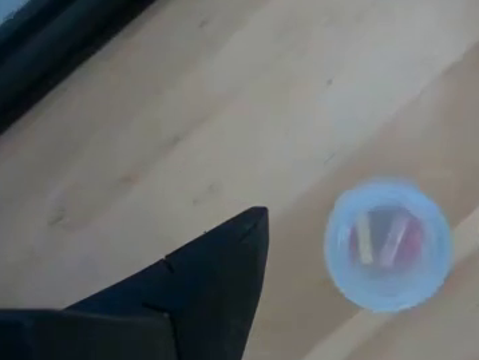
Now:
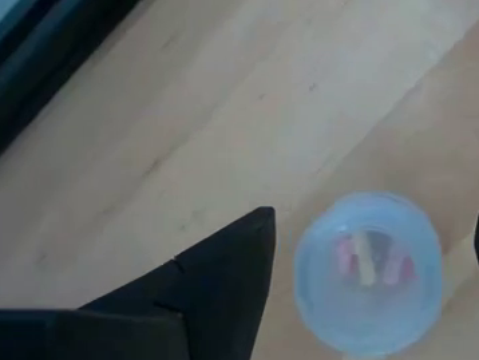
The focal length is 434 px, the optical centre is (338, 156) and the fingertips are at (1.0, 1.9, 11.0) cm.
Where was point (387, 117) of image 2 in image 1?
[396, 114]
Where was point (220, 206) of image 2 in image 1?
[236, 184]
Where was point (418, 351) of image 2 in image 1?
[423, 311]
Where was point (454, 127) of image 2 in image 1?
[456, 126]
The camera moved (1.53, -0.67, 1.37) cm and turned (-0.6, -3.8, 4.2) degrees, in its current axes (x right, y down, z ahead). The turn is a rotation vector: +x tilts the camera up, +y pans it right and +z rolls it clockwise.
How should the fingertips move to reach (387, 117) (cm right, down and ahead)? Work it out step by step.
Match in image 1: (396, 114)
Lens distortion: small
Without the rotation = (396, 114) rotated by (0.6, 3.8, -4.2) degrees = (422, 104)
Shift in x = 422 − 387 = 35 px
Pixels from centre = 422 − 338 = 84 px
Depth = (focal length × move right − pixels from centre × move ahead) / shift = (434 × 1.53 − 84 × 1.37) / 35 = (664.02 − 115.08) / 35 = 548.94 / 35 = 15.7 cm
Right of the camera = (x − centre x) × depth / focal length = (387 − 338) × 15.7 / 434 = 1.8 cm
Down from the camera = (y − centre y) × depth / focal length = (117 − 156) × 15.7 / 434 = -1.4 cm
From the fingertips = (right, down, depth) − fingertips = (1.8, -1.4, 15.7) − (1.0, 1.9, 11.0) = (0.8, -3.3, 4.7) cm
Between the fingers? no
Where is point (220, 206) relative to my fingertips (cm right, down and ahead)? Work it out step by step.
Match in image 1: (236, 184)
Lens distortion: small
Without the rotation = (236, 184) rotated by (0.6, 3.8, -4.2) degrees = (268, 185)
Shift in x = 268 − 220 = 48 px
Pixels from centre = 268 − 338 = -70 px
Depth = (focal length × move right − pixels from centre × move ahead) / shift = (434 × 1.53 − (-70) × 1.37) / 48 = (664.02 − (-95.9)) / 48 = 759.92 / 48 = 15.8 cm
Right of the camera = (x − centre x) × depth / focal length = (220 − 338) × 15.8 / 434 = -4.3 cm
Down from the camera = (y − centre y) × depth / focal length = (206 − 156) × 15.8 / 434 = 1.8 cm
From the fingertips = (right, down, depth) − fingertips = (-4.3, 1.8, 15.8) − (1.0, 1.9, 11.0) = (-5.3, -0.1, 4.8) cm
Between the fingers? no
